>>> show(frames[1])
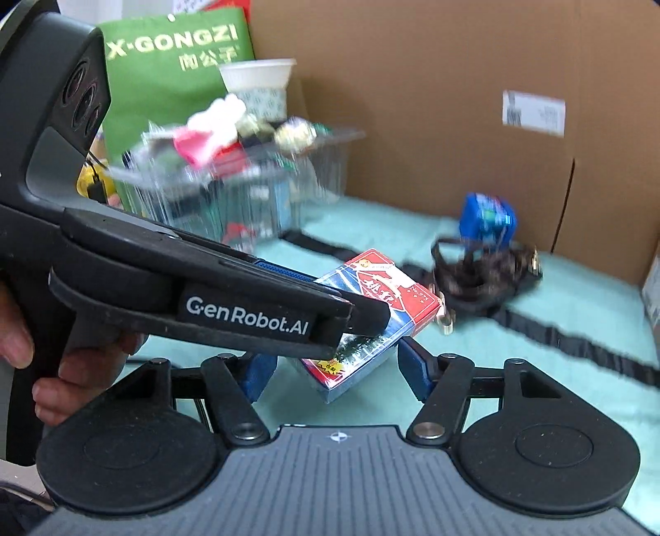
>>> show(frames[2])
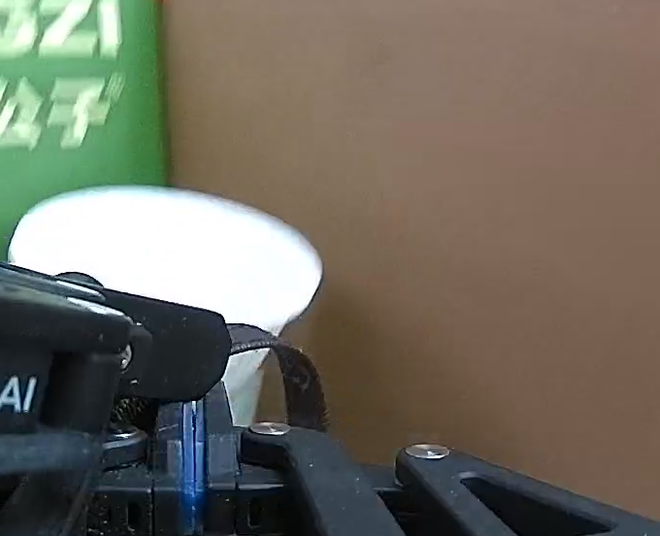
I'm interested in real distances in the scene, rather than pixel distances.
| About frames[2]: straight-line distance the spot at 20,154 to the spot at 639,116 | 28.9 centimetres |
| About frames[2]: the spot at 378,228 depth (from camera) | 32.9 centimetres |
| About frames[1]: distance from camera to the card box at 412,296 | 15.6 centimetres |
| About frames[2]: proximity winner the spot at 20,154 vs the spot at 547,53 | the spot at 547,53 |
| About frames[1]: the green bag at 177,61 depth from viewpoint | 37.3 centimetres |
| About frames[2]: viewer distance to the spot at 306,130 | 34.6 centimetres |
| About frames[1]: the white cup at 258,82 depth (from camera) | 33.9 centimetres |
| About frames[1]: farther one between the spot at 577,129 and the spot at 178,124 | the spot at 178,124 |
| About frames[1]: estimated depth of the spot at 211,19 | 38.9 centimetres |
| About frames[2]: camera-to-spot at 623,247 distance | 26.3 centimetres |
